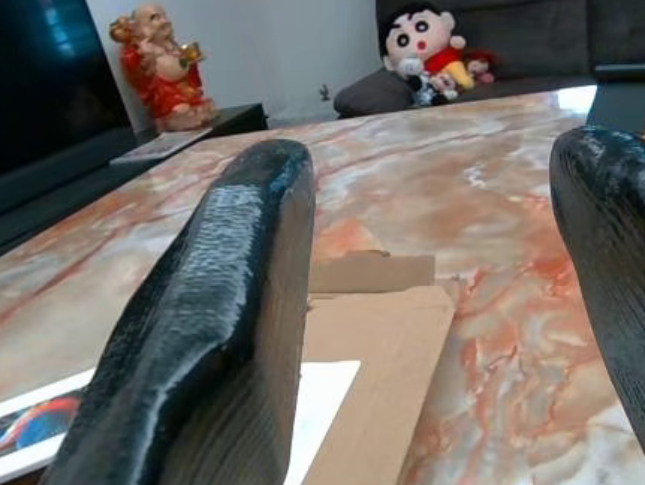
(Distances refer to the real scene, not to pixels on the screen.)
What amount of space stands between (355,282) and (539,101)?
0.51m

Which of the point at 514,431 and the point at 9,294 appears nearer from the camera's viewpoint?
the point at 514,431

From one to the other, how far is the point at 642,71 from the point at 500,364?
0.45 m

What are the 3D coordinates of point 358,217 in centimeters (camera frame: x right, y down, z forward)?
(3.4, -2.4, 56.8)

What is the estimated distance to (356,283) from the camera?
423mm

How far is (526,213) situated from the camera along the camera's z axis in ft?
1.60

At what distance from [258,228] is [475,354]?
0.971ft

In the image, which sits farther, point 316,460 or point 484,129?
point 484,129

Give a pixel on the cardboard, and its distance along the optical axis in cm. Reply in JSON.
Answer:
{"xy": [380, 348], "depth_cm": 34.0}

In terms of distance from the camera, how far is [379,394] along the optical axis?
304 millimetres

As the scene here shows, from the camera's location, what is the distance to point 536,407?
28.9 centimetres

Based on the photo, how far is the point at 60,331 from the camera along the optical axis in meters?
0.51

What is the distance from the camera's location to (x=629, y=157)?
0.235ft

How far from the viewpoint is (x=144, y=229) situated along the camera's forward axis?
69.8 cm

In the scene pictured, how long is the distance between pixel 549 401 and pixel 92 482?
0.27m

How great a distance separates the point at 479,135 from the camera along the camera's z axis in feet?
2.36

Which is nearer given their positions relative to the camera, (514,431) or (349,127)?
(514,431)

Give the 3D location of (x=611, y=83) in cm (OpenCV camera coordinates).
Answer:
(31.9, -17.6, 63.8)
